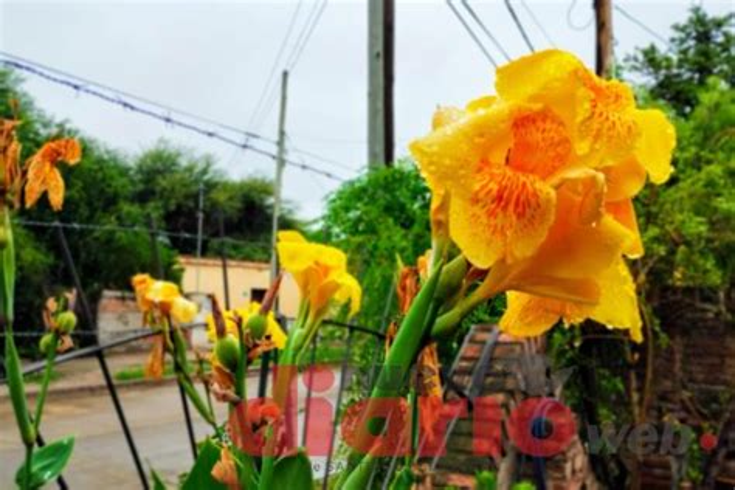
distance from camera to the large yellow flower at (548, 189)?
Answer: 552 mm
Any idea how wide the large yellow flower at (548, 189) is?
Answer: 130 mm
